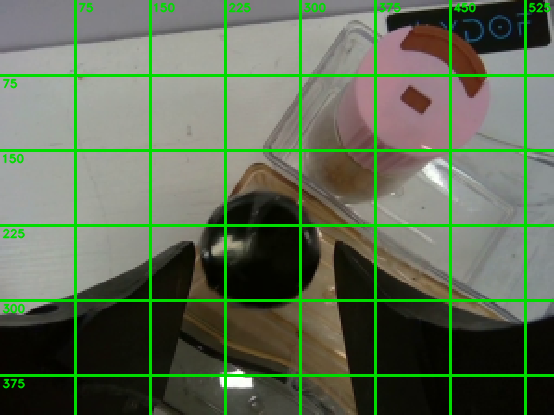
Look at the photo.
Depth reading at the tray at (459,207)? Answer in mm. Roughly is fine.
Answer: 224mm.
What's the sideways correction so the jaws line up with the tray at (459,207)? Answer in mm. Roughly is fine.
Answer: 127mm to the right.
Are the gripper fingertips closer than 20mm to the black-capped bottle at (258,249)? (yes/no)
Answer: No.
